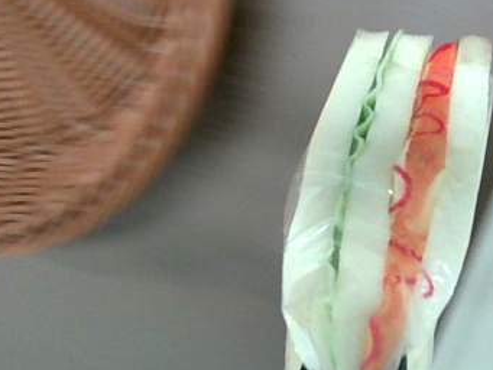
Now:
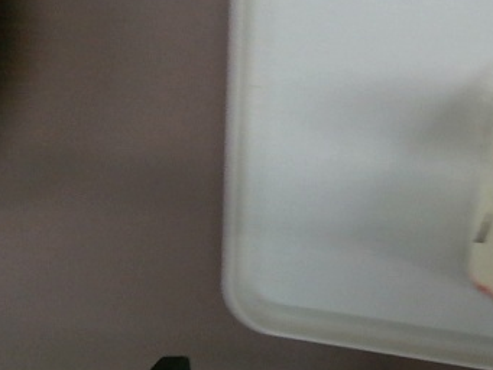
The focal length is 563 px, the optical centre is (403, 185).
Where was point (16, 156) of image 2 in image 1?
[200, 225]
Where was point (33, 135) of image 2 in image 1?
[230, 206]
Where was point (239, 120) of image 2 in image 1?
[483, 240]
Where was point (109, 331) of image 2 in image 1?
out of view
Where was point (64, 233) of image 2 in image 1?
[226, 318]
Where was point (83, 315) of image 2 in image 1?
out of view
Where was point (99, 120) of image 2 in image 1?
hidden
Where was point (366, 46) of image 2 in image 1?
out of view
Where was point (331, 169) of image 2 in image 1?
out of view
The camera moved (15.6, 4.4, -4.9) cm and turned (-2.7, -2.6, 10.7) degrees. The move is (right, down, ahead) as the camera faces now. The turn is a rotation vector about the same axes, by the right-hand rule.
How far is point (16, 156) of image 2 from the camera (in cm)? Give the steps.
Match in image 1: (200, 225)
Lens distortion: small
Corrected for the turn = (200, 225) rotated by (2.7, 2.6, -10.7) degrees = (237, 232)
Shift in x = 237 − 16 = 221 px
Pixels from centre = 237 − 403 = -166 px
Depth = (focal length × move right − pixels from centre × move ahead) ÷ shift = (563 × 15.6 − (-166) × (-4.9)) ÷ 221 = (8782.8 − 813.4) ÷ 221 = 7969.4 ÷ 221 = 36.1 cm
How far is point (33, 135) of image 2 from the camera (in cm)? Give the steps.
Match in image 1: (230, 206)
Lens distortion: small
Corrected for the turn = (230, 206) rotated by (2.7, 2.6, -10.7) degrees = (262, 208)
Shift in x = 262 − 33 = 229 px
Pixels from centre = 262 − 403 = -141 px
Depth = (focal length × move right − pixels from centre × move ahead) ÷ shift = (563 × 15.6 − (-141) × (-4.9)) ÷ 229 = (8782.8 − 690.9) ÷ 229 = 8091.9 ÷ 229 = 35.3 cm
